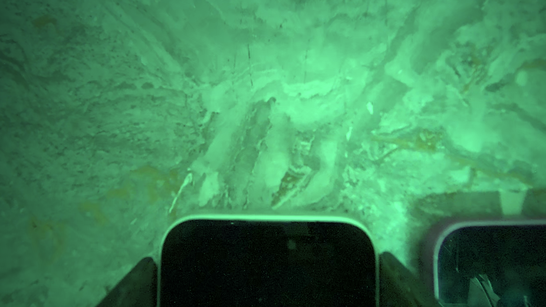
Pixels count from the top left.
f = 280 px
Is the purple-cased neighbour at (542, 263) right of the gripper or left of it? right
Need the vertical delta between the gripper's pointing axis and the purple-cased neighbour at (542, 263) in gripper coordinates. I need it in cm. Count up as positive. 0.6
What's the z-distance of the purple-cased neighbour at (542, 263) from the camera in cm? 9.0
